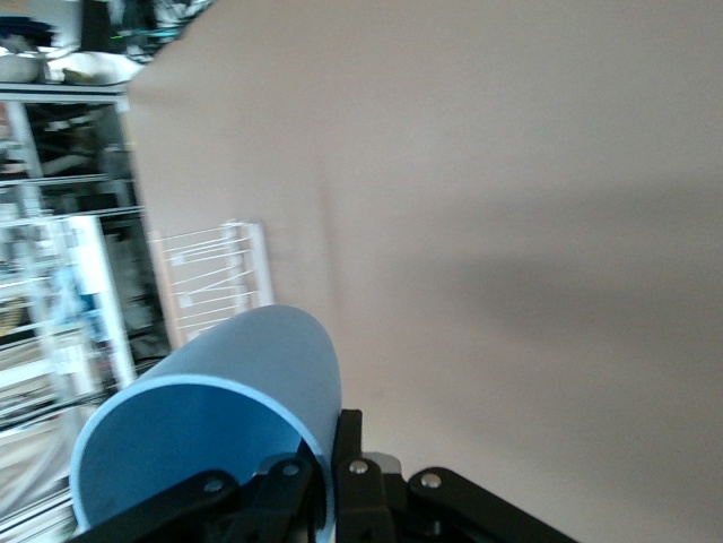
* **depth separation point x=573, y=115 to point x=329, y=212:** 30.5 centimeters
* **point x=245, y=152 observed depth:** 84.9 centimeters
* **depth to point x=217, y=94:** 88.4 centimeters
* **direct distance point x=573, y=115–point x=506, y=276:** 17.1 centimeters
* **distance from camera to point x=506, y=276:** 47.3 centimeters
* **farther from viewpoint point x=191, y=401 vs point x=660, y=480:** point x=660, y=480
